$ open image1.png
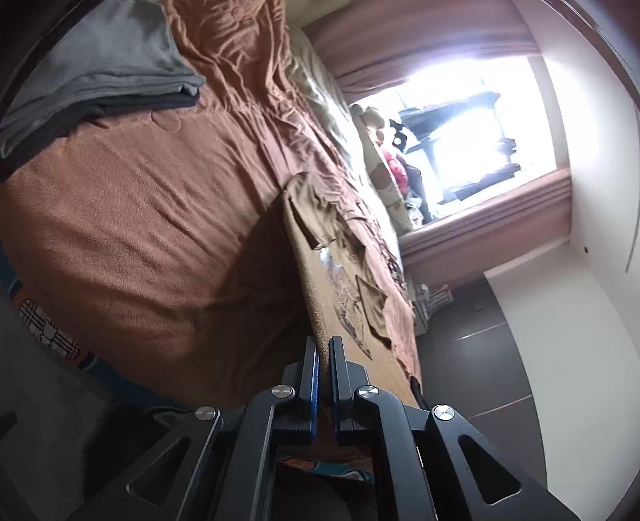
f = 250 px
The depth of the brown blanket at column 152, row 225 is 0.19 meters.
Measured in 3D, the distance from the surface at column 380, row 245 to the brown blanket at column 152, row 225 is 1.05 meters.
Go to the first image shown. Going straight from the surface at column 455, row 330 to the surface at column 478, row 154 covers 1.73 meters.
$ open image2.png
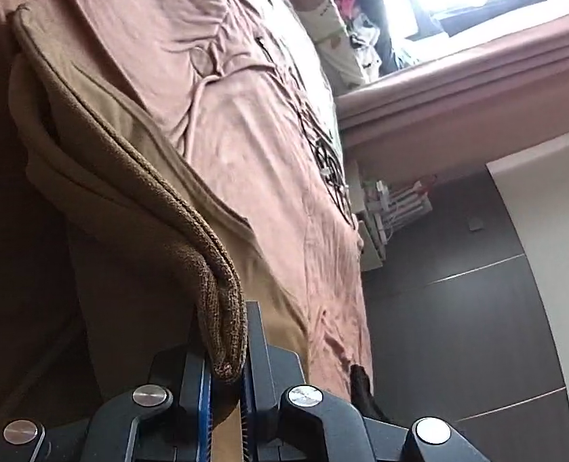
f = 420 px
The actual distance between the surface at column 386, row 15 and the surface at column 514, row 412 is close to 1.92 meters.
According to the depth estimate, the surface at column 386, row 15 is 1.87 meters from the camera.
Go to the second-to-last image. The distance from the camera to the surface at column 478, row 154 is 1.86 meters.
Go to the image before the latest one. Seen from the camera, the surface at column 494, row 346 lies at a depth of 1.54 meters.
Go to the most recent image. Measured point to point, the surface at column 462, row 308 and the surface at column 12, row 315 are 1.92 meters apart.
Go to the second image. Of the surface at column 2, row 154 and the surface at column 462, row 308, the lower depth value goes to the surface at column 2, row 154.
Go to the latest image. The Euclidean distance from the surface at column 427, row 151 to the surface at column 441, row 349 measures 0.94 meters.
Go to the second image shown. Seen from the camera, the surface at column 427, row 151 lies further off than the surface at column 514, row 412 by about 0.53 meters.
